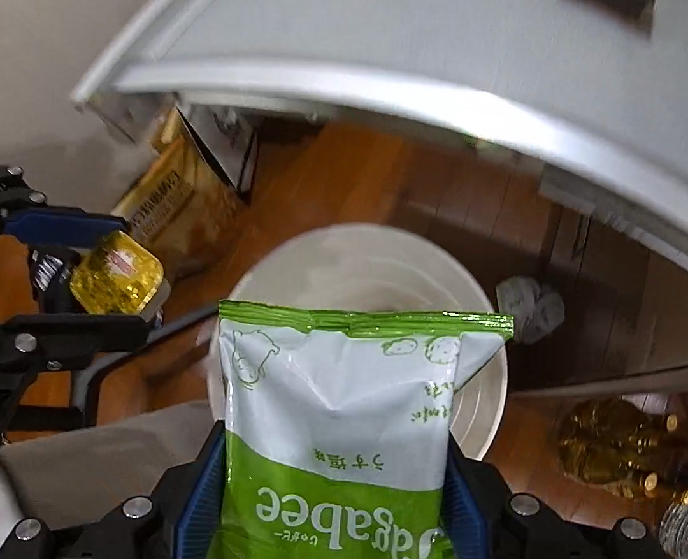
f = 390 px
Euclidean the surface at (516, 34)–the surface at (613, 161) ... 8.1 cm
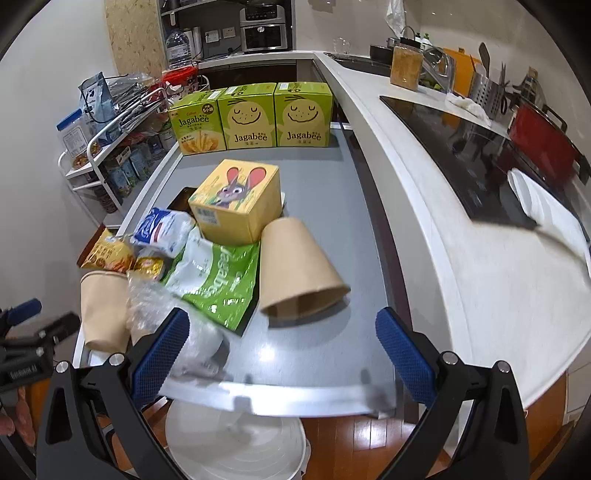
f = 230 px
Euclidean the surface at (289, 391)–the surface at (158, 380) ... 14.3 cm
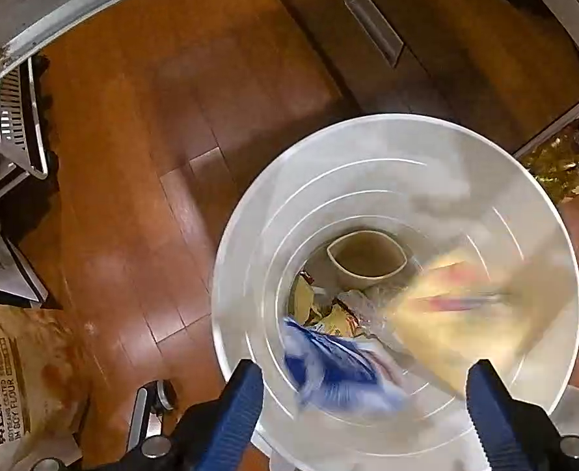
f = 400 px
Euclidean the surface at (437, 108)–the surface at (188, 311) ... 55.7 cm
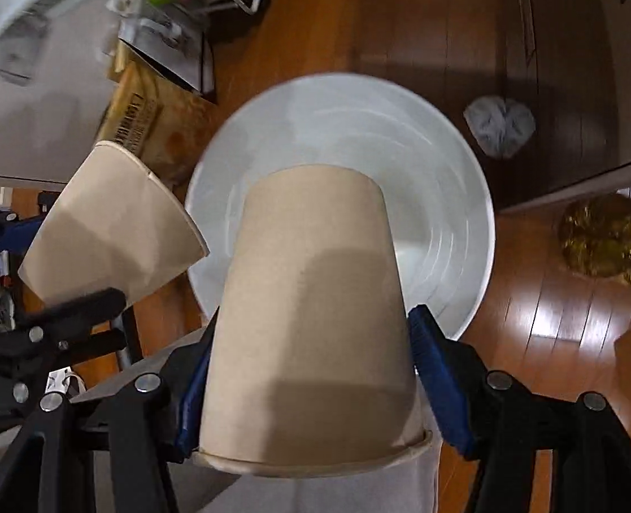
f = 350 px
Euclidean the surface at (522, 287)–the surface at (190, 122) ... 86.3 cm
